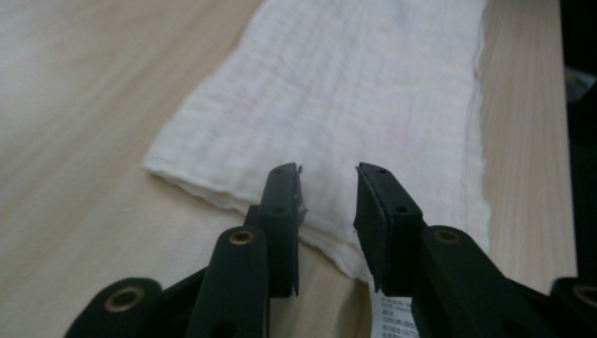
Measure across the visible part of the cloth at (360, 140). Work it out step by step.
True span ≈ 16.7 cm
Opposite edges: (155, 140), (480, 140)
Apparent span = 480 - 155 = 325 px
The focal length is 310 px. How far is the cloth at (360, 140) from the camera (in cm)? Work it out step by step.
Distance from the camera = focal length * true span / apparent span = 310 * 16.7 / 325 = 15.9 cm
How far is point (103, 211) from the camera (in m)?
0.113
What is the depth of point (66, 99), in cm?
13.2
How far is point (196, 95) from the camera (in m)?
0.147
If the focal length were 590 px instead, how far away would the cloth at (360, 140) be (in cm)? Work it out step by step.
Distance from the camera = focal length * true span / apparent span = 590 * 16.7 / 325 = 30.3 cm
